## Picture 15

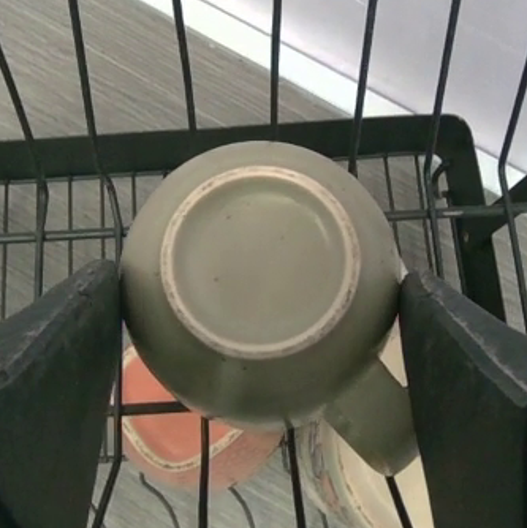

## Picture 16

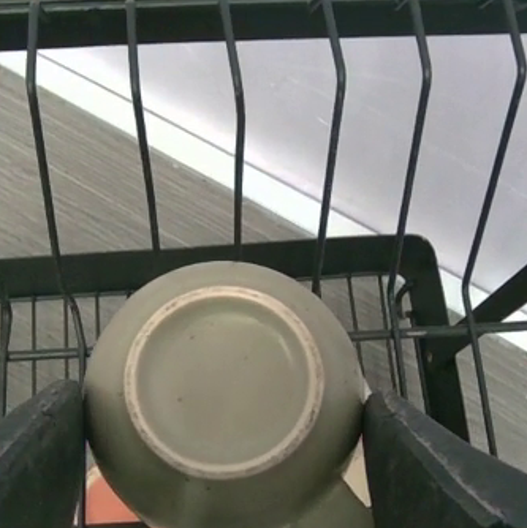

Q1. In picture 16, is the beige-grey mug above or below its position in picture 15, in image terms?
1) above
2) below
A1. 2)

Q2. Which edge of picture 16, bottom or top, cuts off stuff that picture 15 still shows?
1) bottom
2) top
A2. 1)

